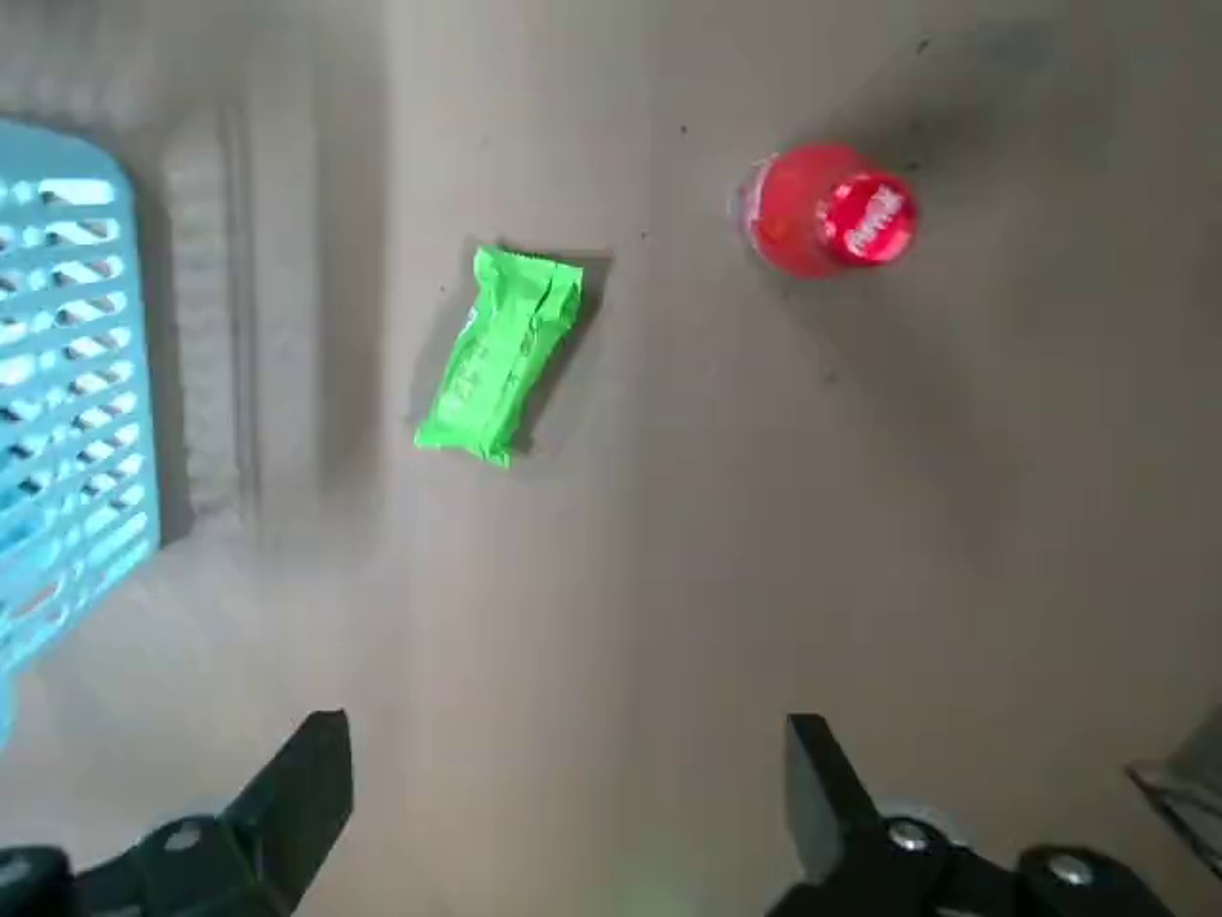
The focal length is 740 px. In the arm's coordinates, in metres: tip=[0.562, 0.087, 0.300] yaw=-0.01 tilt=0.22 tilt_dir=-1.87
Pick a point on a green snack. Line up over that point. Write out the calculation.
Green snack: pixel (499, 352)
Spot straight below the gripper: (631, 396)
Offset right in the image ≈ -0.068 m
Offset up in the image ≈ 0.032 m
Image right, in the arm's axes = (cos(yaw), sin(yaw)) = (cos(-0.01), sin(-0.01)) = (1.000, -0.010)
Image up, in the arm's axes = (-sin(yaw), cos(yaw)) = (0.010, 1.000)
Move = offset right × image right + offset up × image up = -0.068 × (1.000, -0.010) + 0.032 × (0.010, 1.000) = (-0.068, 0.033) m
Goal = tip + move = (0.562, 0.087) + (-0.068, 0.033) = (0.494, 0.120) m
Distance to move = √((-0.068)² + 0.033²) = 0.076 m
Already lined up (within 0.02 m)? 0.076 ≥ 0.02, so no
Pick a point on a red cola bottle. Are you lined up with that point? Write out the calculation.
Red cola bottle: pixel (831, 213)
Spot straight below the gripper: (631, 396)
Offset right in the image ≈ 0.069 m
Offset up in the image ≈ 0.102 m
Image right, in the arm's axes = (cos(yaw), sin(yaw)) = (cos(-0.01), sin(-0.01)) = (1.000, -0.010)
Image up, in the arm's axes = (-sin(yaw), cos(yaw)) = (0.010, 1.000)
Move = offset right × image right + offset up × image up = 0.069 × (1.000, -0.010) + 0.102 × (0.010, 1.000) = (0.070, 0.101) m
Goal = tip + move = (0.562, 0.087) + (0.070, 0.101) = (0.632, 0.188) m
Distance to move = √(0.070² + 0.101²) = 0.123 m
Lined up (within 0.02 m)? 0.123 ≥ 0.02, so no
